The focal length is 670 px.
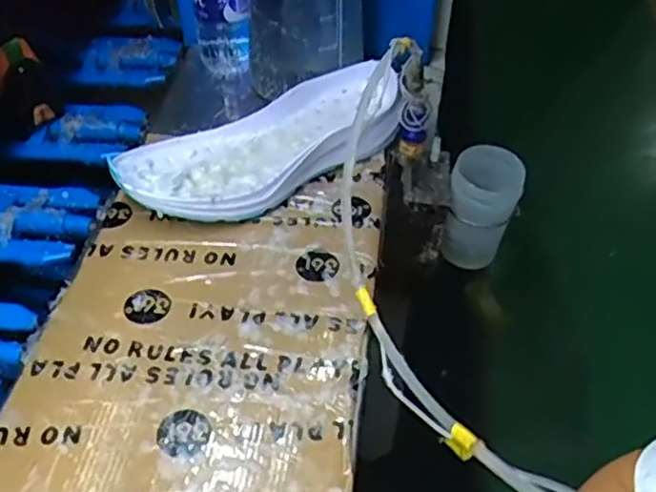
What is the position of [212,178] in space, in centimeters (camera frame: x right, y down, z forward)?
(-9.9, -5.7, 57.3)

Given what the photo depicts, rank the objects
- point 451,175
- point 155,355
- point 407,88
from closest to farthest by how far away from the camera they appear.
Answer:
point 155,355
point 407,88
point 451,175

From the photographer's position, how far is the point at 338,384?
1.516ft

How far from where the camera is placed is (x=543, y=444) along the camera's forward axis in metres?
1.559

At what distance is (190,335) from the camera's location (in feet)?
1.598

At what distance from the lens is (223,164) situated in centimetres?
58.7

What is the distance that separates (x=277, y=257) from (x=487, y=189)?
10.61 inches

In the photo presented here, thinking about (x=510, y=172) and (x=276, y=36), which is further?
(x=510, y=172)

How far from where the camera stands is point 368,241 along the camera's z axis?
554 mm

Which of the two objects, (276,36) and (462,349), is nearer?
(276,36)

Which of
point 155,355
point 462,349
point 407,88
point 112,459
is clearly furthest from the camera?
point 462,349

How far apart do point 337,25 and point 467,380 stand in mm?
1089

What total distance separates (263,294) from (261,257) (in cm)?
3.8

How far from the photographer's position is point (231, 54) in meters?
0.726

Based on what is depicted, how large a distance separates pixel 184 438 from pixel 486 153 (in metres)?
0.466

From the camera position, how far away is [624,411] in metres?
1.571

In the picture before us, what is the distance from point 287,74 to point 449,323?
3.090 feet

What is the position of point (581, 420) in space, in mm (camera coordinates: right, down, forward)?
(586, 405, 1557)

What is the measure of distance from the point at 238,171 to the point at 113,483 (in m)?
0.281

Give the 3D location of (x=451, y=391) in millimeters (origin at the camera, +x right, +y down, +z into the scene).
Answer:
(284, 335, 1547)

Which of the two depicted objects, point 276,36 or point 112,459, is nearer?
point 112,459

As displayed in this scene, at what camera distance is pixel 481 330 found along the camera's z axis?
148.7cm

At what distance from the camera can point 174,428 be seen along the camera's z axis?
0.436 m
